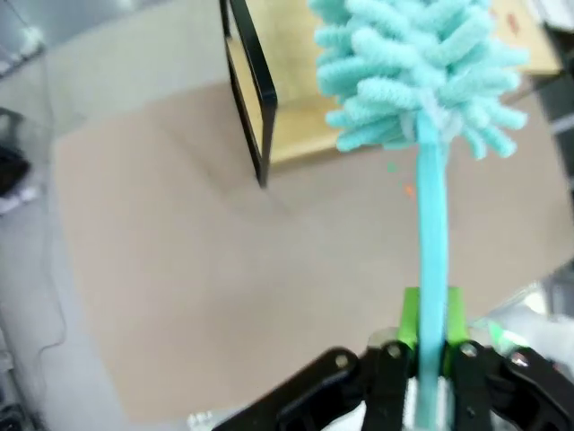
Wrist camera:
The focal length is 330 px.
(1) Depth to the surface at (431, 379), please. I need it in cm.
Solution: 10.5 cm.
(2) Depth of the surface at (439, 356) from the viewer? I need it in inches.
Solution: 4.1 in.
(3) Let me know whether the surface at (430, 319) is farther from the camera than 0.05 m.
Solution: Yep.
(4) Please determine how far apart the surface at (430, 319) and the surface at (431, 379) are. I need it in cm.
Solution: 2.5 cm.
